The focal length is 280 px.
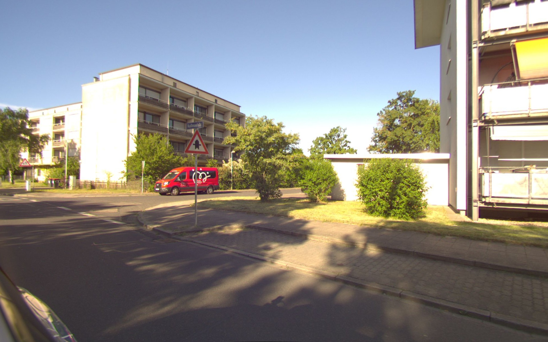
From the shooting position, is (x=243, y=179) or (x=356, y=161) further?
(x=243, y=179)

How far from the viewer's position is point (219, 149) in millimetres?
44364

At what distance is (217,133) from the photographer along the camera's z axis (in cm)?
4446

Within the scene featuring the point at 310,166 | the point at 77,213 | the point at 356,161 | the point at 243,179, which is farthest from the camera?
the point at 243,179

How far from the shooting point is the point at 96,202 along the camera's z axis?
17.0 meters

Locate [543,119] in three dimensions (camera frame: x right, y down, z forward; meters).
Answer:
(8.84, -1.58, 9.20)

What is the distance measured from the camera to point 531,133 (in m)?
9.29

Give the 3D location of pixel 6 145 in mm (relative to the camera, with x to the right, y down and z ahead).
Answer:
(-32917, -2953, 35673)

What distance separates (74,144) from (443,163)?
52283mm

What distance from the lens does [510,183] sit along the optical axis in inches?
365

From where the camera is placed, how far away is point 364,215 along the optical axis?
1046 centimetres

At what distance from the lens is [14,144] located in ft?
120

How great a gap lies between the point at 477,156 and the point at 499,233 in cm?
560

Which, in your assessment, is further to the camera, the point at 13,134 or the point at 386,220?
the point at 13,134

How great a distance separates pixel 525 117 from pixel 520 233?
4641mm

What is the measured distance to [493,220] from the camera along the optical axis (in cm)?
1021

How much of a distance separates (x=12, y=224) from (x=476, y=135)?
51.0 ft

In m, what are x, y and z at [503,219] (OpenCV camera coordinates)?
(8.77, 1.80, 10.71)

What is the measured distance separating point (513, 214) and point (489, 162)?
2.11 m

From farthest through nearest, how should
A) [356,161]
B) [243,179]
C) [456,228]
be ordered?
[243,179]
[356,161]
[456,228]

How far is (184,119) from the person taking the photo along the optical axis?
124 ft

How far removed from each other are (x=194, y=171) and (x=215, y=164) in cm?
1647

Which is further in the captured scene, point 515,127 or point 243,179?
point 243,179
